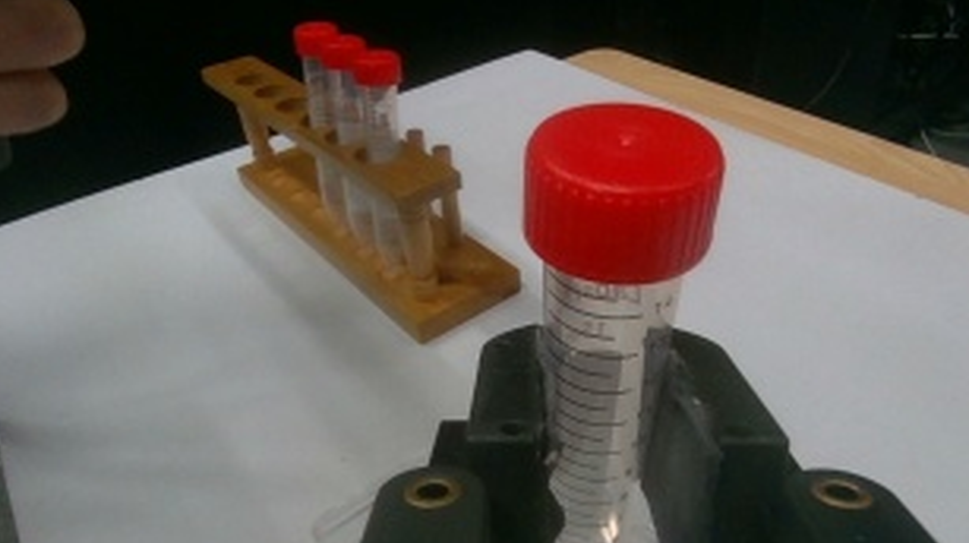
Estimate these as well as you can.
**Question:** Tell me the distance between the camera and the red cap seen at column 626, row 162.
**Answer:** approximately 2 inches

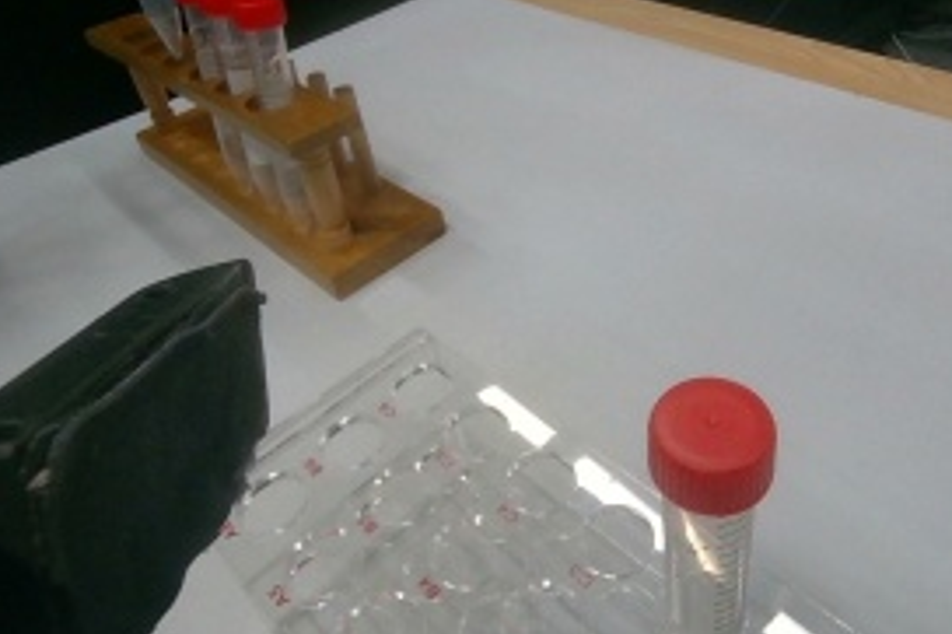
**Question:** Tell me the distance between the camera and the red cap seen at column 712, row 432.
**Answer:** approximately 5 inches

